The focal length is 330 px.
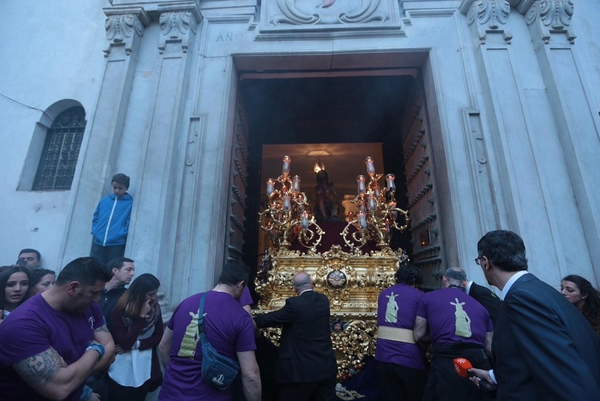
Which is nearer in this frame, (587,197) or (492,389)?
(492,389)

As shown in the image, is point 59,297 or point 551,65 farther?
point 551,65

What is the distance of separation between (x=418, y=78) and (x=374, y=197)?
2834 millimetres

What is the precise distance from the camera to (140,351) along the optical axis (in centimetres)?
317

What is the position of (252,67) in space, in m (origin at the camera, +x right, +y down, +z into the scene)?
(-0.92, -2.60, 6.55)

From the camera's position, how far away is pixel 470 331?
3120mm

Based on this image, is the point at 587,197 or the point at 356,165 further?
the point at 356,165

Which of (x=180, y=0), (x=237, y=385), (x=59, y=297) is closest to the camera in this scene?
(x=59, y=297)

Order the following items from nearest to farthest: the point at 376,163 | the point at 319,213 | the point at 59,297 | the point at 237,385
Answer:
the point at 59,297
the point at 237,385
the point at 319,213
the point at 376,163

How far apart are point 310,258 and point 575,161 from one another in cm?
426

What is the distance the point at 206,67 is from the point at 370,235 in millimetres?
4349

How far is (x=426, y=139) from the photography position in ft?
21.0

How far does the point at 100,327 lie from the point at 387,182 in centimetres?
513

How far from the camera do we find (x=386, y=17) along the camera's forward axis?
625 cm

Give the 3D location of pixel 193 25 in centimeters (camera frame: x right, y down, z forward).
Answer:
(-200, -328, 627)

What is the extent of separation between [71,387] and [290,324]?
193 cm

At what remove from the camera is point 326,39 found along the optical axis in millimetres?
6283

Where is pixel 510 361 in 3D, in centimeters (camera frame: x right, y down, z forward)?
(106, 81, 168)

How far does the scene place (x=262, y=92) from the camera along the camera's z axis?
8.97 m

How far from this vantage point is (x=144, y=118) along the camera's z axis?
579cm

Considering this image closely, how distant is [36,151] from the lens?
22.5 feet

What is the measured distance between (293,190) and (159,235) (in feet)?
8.12

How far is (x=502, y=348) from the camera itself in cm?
174
